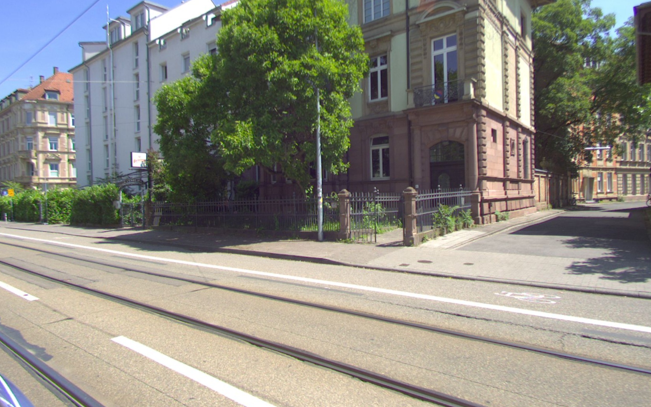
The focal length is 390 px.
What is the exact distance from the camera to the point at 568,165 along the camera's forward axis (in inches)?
1332

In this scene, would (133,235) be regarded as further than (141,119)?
No

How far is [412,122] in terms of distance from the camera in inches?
690

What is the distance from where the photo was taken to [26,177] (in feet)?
182

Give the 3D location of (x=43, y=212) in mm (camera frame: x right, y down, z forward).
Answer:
(-23633, 768, 32855)

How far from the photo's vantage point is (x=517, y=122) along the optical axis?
68.3 ft

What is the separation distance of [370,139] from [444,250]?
34.9 ft

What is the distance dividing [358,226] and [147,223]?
1343 centimetres

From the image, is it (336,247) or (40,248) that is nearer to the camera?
(336,247)

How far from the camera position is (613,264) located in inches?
306

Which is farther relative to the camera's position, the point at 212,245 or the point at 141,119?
the point at 141,119

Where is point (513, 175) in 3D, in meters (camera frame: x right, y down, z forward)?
(9.33, -1.34, 19.67)

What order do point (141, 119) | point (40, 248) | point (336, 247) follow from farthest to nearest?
point (141, 119) > point (40, 248) > point (336, 247)

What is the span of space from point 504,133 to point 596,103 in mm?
22357

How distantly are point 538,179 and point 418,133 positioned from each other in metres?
13.1

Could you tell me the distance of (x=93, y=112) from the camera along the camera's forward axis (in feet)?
128

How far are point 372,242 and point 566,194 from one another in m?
30.9

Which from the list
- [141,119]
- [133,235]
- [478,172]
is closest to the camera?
[478,172]

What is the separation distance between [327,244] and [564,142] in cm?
2990

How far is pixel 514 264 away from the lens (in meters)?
8.41

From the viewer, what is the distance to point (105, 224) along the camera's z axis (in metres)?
24.4

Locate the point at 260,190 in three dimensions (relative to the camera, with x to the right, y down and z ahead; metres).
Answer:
(-3.56, -0.67, 21.60)

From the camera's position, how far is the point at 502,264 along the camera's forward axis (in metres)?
8.61
